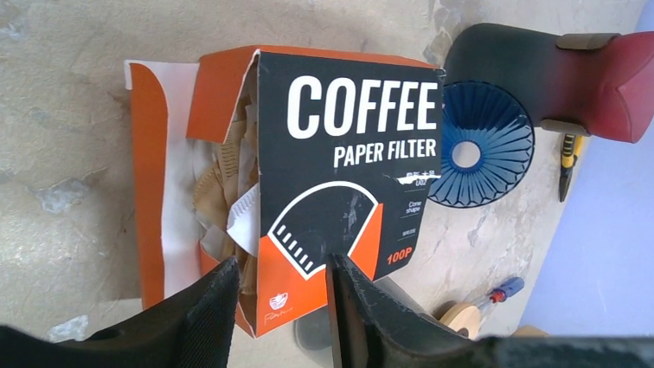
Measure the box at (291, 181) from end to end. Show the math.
Actual size ≈ 13.1 cm
Endpoints: (283, 46), (300, 316)
Apparent size = √((300 − 283)² + (316 − 46)²) = 271 px
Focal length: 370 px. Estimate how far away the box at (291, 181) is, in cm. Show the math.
Depth = focal length × actual size / apparent size = 370 × 13.1 / 271 = 17.9 cm
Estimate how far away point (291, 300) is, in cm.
18.8
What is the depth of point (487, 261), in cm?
50.4
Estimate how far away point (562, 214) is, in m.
0.726
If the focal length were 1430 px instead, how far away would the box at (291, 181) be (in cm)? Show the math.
Depth = focal length × actual size / apparent size = 1430 × 13.1 / 271 = 69.1 cm
